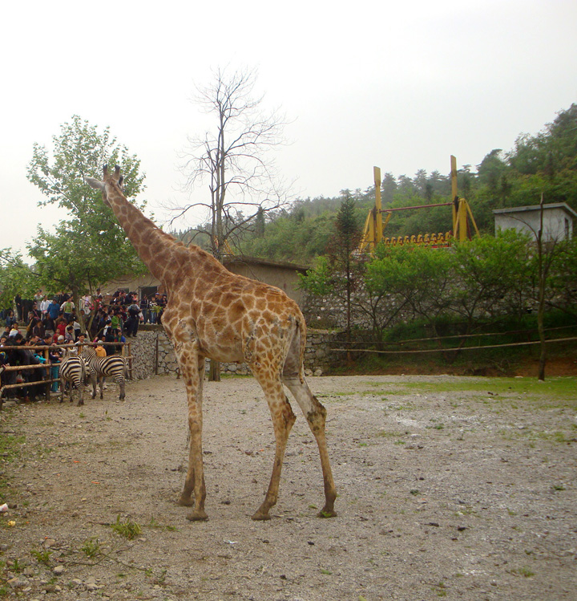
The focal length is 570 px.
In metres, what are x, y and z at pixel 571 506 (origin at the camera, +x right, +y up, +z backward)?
(2.68, -1.95, -5.36)

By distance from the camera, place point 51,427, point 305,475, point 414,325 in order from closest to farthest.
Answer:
point 305,475 → point 51,427 → point 414,325

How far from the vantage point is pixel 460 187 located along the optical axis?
5669cm

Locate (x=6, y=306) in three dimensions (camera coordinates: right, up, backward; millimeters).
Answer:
(-9851, -224, -19781)

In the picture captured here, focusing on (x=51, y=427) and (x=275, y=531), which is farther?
(x=51, y=427)

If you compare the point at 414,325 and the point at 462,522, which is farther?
the point at 414,325

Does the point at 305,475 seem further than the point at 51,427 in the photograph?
No

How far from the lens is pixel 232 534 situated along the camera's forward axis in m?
4.77

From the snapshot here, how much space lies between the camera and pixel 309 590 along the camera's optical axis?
3.75 meters

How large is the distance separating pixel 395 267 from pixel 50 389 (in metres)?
13.9

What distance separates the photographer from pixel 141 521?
16.5 ft

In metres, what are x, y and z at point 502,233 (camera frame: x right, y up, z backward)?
(8.54, 2.65, -22.53)

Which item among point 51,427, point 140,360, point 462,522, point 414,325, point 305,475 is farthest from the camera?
point 414,325

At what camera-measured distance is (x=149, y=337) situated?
21375 mm

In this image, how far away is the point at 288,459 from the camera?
24.4 feet

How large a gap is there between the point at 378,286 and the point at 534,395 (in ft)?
35.8

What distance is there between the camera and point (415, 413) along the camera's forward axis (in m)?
10.6

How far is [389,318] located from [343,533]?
2021 centimetres

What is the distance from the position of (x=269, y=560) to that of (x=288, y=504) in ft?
4.74

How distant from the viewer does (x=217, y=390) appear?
15.9m

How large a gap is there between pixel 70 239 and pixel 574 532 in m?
17.1

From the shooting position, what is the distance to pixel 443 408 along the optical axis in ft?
36.2

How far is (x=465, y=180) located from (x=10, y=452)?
49056 millimetres
